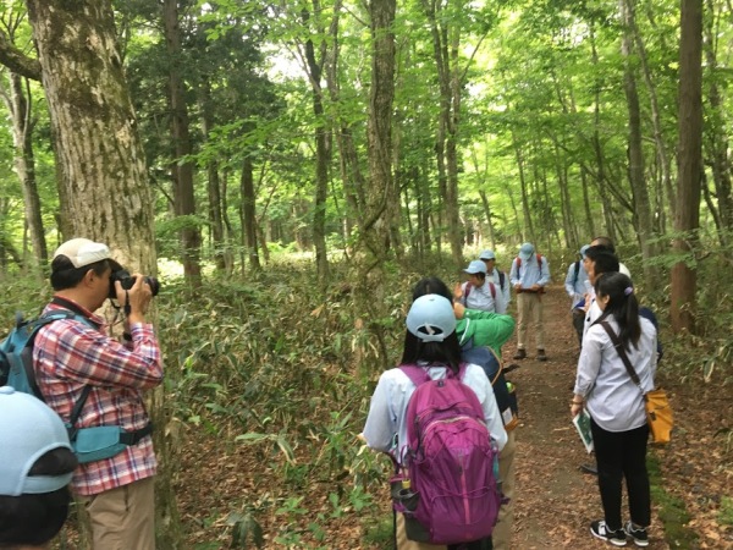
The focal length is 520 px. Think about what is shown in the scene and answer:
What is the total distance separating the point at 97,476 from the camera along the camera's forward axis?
2.44 metres

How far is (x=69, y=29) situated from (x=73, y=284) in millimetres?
1521

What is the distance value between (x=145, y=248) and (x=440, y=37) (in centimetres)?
1174

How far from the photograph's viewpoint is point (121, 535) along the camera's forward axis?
2.54m

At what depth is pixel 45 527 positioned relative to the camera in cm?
122

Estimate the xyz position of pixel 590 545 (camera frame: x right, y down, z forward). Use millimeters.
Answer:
(1720, 2076, 3988)

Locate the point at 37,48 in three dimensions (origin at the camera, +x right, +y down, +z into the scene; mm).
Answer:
(-1897, -1306, 2996)

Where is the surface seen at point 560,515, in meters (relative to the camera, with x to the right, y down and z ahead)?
(1.66, 2.06, 4.46)

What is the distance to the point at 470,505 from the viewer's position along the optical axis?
2348 millimetres

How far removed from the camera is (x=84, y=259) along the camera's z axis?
8.12 feet

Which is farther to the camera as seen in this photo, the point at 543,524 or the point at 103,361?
the point at 543,524

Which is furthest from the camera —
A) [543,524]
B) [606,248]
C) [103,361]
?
[606,248]

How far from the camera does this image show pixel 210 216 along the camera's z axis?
586 inches

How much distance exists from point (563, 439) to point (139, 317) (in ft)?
16.3

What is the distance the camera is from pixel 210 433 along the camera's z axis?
208 inches

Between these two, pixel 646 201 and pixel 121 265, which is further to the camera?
pixel 646 201

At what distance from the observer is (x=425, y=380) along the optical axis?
8.43 ft

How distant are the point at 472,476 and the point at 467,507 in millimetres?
145

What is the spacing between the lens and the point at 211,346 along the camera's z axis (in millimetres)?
5859

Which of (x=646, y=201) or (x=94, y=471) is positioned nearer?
(x=94, y=471)

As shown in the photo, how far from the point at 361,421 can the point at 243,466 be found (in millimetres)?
1516

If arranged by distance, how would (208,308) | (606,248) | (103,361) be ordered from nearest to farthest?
(103,361) < (606,248) < (208,308)

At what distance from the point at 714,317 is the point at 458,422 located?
7061mm
